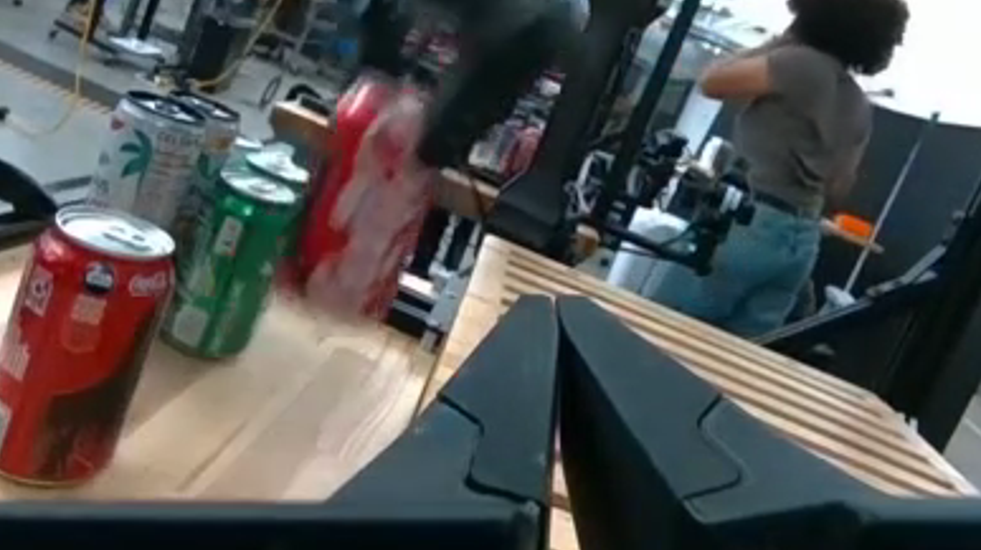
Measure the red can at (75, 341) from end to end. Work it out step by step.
Actual size ~ 13.5 cm
Edges: (27, 480), (121, 213)
Apparent size = sqrt((121 - 27)**2 + (480 - 213)**2) = 283 px
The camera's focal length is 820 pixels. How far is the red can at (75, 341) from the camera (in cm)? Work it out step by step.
Depth = focal length * actual size / apparent size = 820 * 13.5 / 283 = 39.1 cm
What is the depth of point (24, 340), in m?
0.381
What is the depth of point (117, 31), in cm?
567.4
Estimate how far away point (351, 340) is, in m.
0.715
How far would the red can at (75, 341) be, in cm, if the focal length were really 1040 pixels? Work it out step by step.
Depth = focal length * actual size / apparent size = 1040 * 13.5 / 283 = 49.6 cm
